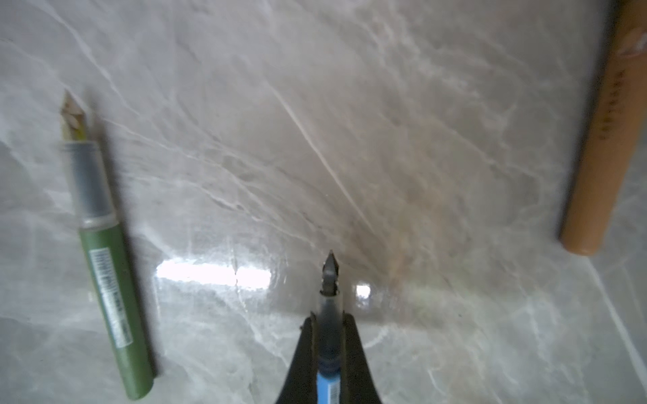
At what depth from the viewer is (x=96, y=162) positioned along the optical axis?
3.27 inches

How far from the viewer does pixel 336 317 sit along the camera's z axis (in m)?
0.08

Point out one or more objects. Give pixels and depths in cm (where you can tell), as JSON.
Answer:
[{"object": "blue pen", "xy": [329, 381], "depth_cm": 9.2}, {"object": "orange-brown pen", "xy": [609, 140]}, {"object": "green pen", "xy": [109, 279], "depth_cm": 8.9}]

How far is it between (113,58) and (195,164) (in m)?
0.04

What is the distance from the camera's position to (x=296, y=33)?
0.08 meters

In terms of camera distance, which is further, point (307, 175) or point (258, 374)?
point (258, 374)

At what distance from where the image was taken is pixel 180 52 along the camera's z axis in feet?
0.26

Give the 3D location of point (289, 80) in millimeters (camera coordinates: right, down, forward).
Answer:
(-12, -40, 81)

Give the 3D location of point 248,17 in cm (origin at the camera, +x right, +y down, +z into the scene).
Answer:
(-2.5, -5.8, 7.6)

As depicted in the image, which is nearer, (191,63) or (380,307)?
(191,63)

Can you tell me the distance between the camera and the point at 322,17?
0.08 meters

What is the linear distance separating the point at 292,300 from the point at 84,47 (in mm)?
117

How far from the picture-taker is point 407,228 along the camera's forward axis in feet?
0.31

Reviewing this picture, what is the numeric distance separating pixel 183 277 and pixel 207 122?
0.06 meters

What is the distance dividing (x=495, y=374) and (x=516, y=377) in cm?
1.1

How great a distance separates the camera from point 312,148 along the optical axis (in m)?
0.09

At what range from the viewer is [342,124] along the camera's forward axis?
3.30 inches
